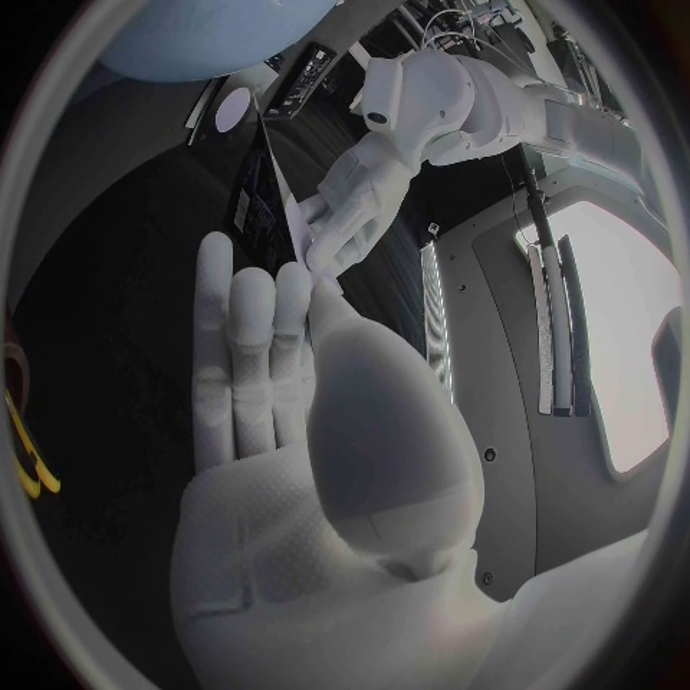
Farther one, the spot at pixel 329,151 or the spot at pixel 488,513?
The spot at pixel 329,151.
The spot at pixel 493,224 — depth? A rough figure will do. Write numbers in words.
One hundred seventy-two centimetres.
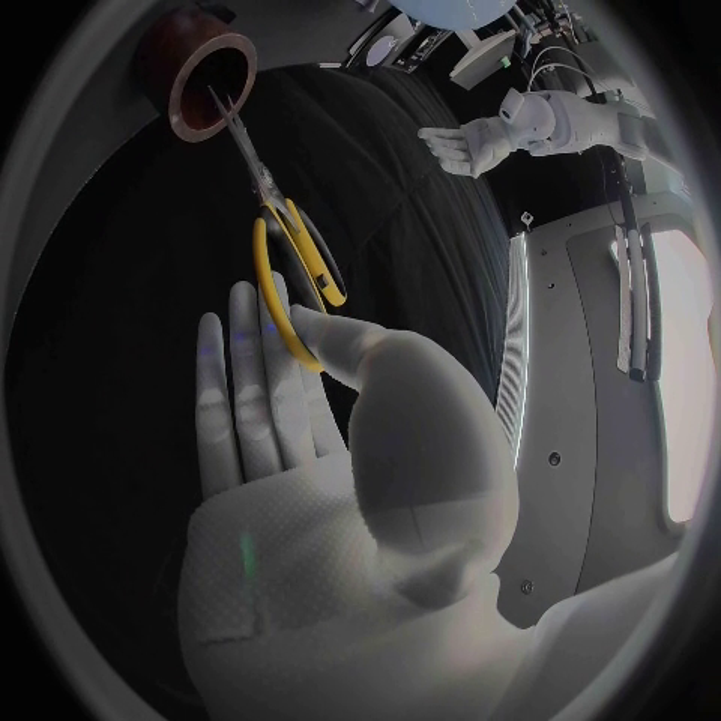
Farther one, the spot at pixel 455,245 or the spot at pixel 404,304?
The spot at pixel 455,245.
The spot at pixel 235,266 — depth? A rough figure will do. Write numbers in words.
Forty-three centimetres.
